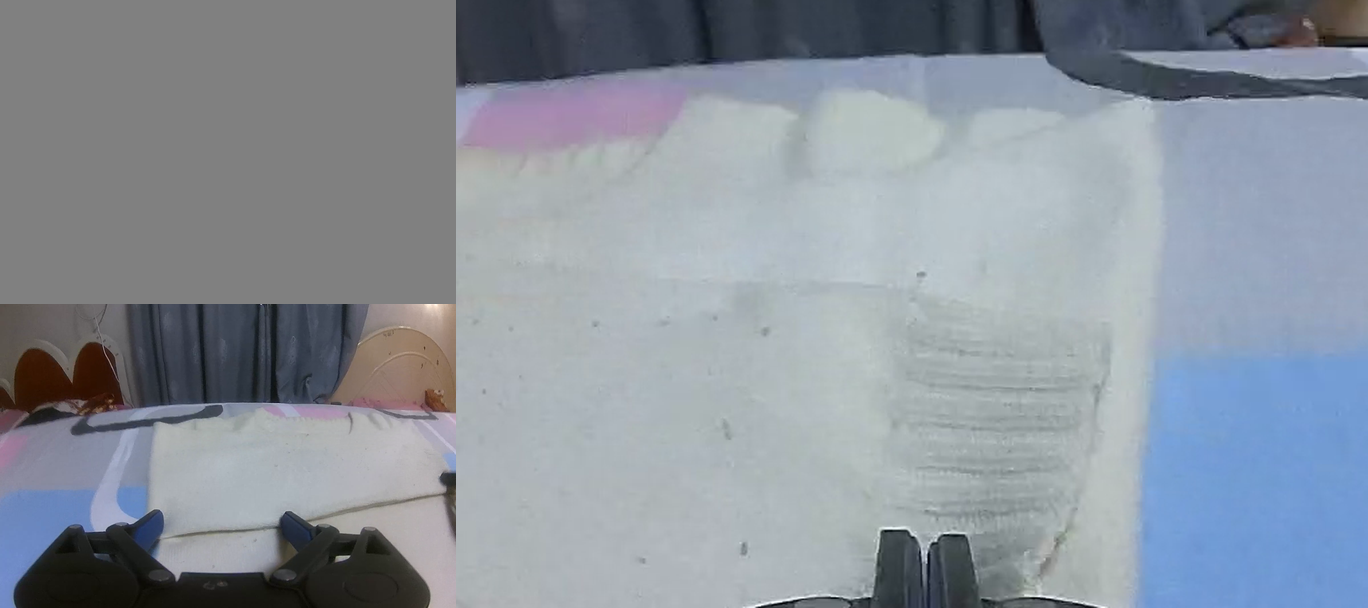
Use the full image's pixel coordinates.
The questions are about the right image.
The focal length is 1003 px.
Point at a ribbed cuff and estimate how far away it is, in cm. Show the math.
Pixel: (997, 455)
Opposite edges: (890, 426), (1090, 462)
Size in the image = sqrt((1090 - 890)^2 + (462 - 426)^2) = 203 px
Actual size ≈ 3.6 cm
Distance = focal length * actual size / size in the image = 1003 * 3.6 / 203 = 17.8 cm
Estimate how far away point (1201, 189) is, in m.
0.240
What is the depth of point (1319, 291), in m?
0.204
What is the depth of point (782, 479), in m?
0.169
